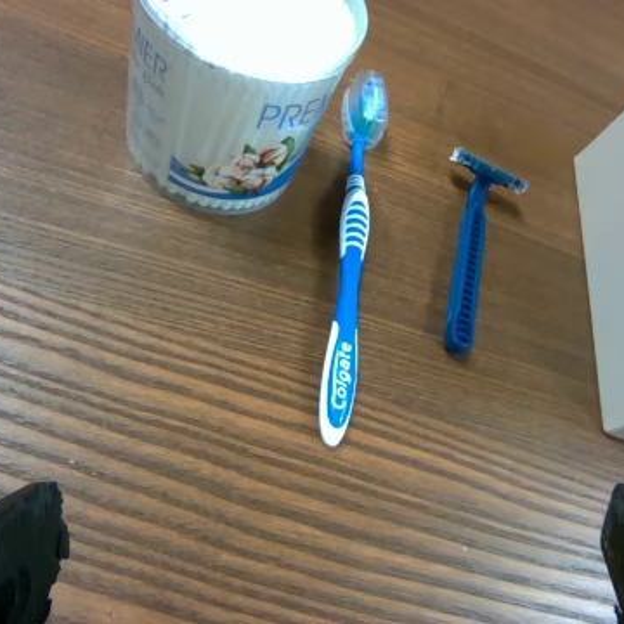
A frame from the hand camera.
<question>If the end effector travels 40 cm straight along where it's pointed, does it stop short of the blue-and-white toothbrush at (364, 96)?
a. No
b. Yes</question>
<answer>a.</answer>
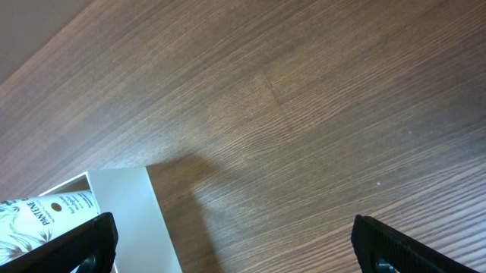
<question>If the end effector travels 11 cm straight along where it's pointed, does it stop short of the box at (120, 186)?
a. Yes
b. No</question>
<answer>a.</answer>
